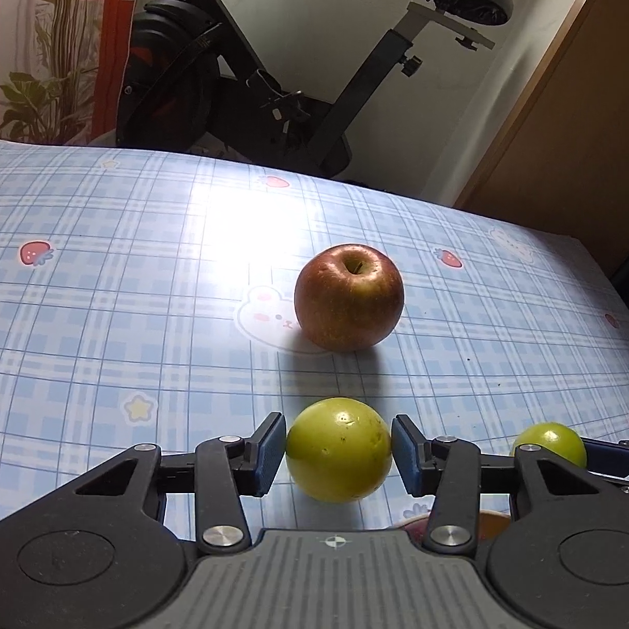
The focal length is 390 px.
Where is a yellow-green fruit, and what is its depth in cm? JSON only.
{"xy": [338, 450], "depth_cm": 14.1}
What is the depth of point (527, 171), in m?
0.515
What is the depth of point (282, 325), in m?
0.243
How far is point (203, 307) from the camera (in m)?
0.230
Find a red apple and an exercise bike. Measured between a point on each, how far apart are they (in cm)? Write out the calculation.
Red apple: pixel (349, 296), depth ≈ 20.2 cm
Exercise bike: pixel (250, 78), depth ≈ 62.4 cm
Gap across the image ≈ 50.1 cm
Depth gap = 62.4 − 20.2 = 42.2 cm
Total distance = √(gap across the image² + depth gap²) = √(50.1² + 42.2²) = 65.5 cm
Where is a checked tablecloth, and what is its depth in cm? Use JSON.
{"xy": [86, 300], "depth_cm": 20.2}
